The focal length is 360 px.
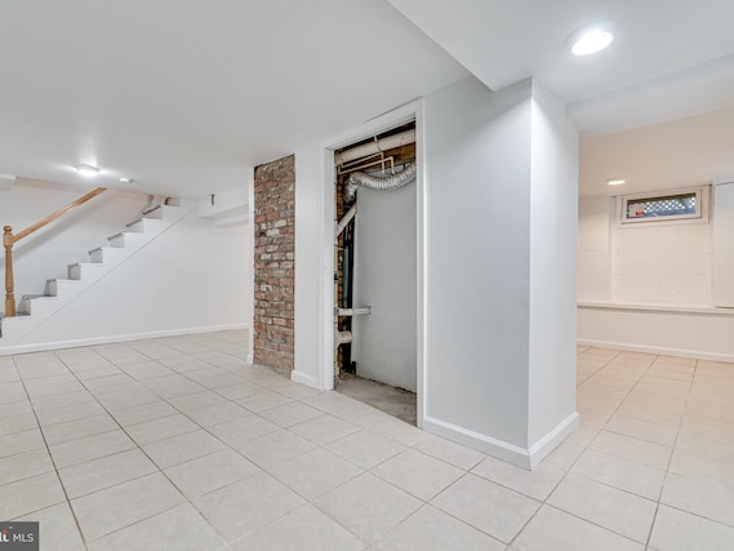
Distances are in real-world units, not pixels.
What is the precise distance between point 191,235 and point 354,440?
17.2ft

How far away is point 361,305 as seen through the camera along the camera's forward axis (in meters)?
3.80

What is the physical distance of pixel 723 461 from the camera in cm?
208

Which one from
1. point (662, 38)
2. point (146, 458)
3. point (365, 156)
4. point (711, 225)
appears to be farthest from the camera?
point (711, 225)

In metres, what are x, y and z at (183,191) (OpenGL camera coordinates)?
(-2.83, 1.29, -5.49)

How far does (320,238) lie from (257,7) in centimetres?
193

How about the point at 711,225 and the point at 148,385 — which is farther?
the point at 711,225

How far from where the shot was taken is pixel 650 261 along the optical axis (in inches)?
203

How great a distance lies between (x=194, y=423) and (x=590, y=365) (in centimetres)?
423

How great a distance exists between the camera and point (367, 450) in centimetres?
217

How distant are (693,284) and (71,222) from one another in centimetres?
911

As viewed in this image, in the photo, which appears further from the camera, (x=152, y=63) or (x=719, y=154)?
(x=719, y=154)

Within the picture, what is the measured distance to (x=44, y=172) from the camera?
4.36 m

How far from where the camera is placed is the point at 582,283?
5644mm

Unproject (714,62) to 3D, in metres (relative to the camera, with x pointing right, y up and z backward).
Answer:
(1.71, 1.05, -1.80)

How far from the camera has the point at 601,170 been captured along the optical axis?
4174 millimetres

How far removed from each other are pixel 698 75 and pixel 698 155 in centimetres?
237

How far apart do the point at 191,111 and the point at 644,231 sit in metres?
5.91

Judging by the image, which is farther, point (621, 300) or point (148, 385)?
point (621, 300)

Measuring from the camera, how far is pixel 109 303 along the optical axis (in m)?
5.38

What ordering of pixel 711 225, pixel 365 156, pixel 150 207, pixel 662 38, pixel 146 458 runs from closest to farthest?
pixel 662 38 < pixel 146 458 < pixel 365 156 < pixel 711 225 < pixel 150 207

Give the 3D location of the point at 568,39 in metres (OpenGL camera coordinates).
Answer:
(0.91, 1.07, -1.64)

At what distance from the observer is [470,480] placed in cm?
186
